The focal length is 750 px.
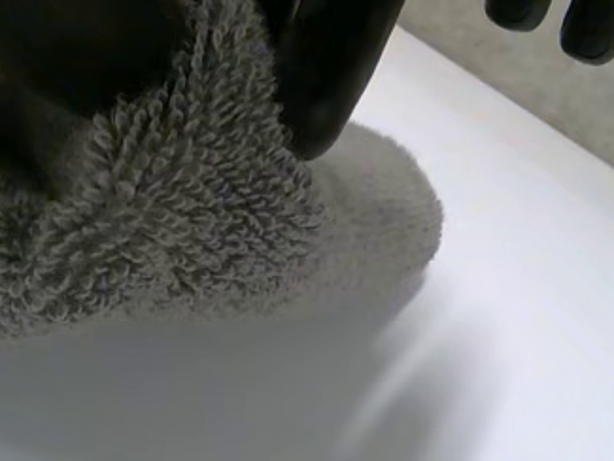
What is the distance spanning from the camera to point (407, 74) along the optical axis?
0.596m

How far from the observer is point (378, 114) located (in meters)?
0.486

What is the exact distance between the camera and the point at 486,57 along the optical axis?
2.255 ft

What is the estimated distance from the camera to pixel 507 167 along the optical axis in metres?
0.521

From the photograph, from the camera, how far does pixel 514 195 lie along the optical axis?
1.576 ft

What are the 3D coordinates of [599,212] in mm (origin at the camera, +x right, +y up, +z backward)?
(210, 13, -536)

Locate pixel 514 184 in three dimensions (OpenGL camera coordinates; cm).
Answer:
(13.9, 3.1, -49.9)

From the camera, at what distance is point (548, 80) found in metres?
0.667

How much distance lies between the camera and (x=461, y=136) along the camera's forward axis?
21.01 inches

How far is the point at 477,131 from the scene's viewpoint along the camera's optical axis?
0.564 metres
